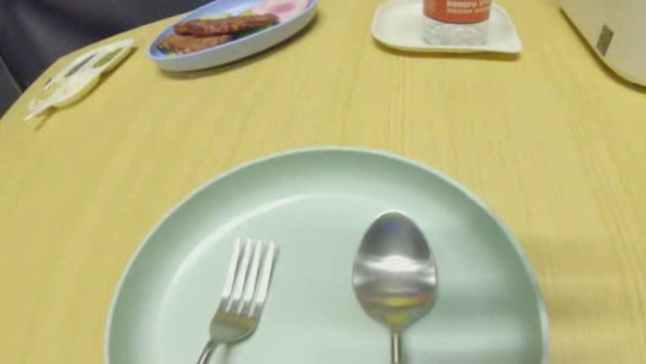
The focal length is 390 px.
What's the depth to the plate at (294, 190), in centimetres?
22 cm
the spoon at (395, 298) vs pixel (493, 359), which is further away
the spoon at (395, 298)
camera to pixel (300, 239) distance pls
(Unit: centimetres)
20 cm
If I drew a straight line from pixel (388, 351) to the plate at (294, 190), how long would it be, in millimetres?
110 mm
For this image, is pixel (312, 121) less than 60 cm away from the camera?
yes
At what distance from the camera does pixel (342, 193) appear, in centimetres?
21 cm
